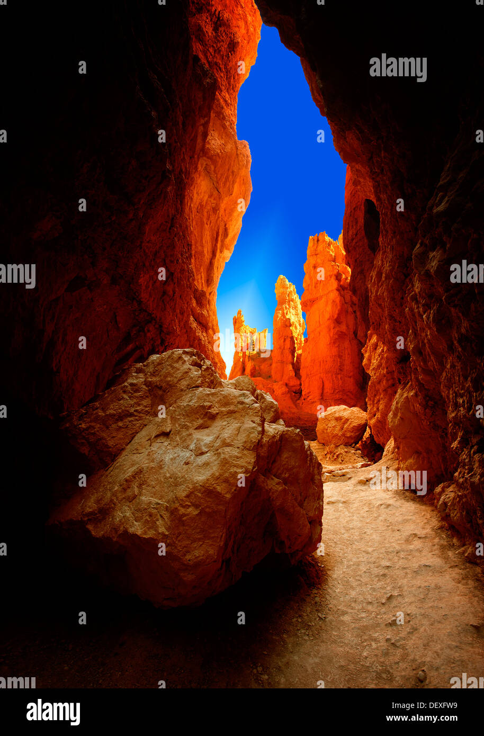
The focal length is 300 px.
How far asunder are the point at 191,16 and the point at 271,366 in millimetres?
36954

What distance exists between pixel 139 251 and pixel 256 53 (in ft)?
63.3

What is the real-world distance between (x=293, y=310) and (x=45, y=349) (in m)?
44.4

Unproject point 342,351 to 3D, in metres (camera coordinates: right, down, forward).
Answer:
(10.85, -1.79, 32.44)

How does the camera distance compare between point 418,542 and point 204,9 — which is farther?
point 204,9

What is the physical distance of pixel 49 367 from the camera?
20.1 ft

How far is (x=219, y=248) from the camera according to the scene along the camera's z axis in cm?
1667

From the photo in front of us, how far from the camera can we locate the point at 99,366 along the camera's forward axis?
7320mm

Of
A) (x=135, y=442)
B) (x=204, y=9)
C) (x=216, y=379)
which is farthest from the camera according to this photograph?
(x=204, y=9)

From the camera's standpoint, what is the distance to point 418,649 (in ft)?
12.9

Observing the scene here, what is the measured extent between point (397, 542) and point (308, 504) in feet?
8.67

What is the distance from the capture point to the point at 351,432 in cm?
1972

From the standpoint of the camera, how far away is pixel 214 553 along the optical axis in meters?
3.73

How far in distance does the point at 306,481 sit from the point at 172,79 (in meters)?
10.5

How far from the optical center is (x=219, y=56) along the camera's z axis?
13.3m

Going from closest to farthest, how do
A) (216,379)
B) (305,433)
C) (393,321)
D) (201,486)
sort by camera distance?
(201,486) → (216,379) → (393,321) → (305,433)

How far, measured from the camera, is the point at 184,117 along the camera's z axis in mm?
9117

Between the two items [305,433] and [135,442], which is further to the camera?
[305,433]

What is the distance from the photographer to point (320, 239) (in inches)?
1453

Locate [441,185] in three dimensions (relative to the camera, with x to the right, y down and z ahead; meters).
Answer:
(3.32, -3.05, 5.03)

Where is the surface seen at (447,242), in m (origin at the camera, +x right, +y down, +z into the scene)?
(3.45, -2.11, 5.05)

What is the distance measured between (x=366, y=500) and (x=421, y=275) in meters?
6.61
